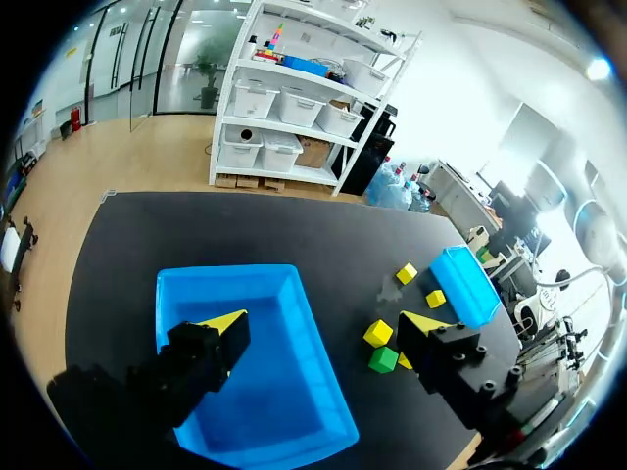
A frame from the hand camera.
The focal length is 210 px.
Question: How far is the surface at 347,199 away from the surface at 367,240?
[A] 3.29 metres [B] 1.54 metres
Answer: [B]

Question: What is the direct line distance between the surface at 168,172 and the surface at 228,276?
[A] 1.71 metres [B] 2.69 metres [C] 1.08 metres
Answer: [A]

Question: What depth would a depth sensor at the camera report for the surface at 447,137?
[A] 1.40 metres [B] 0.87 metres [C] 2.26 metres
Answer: [C]

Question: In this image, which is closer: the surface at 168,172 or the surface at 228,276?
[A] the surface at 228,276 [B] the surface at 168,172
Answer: [A]

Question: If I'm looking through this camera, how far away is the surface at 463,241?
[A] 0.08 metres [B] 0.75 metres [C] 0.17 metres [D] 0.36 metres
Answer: [B]

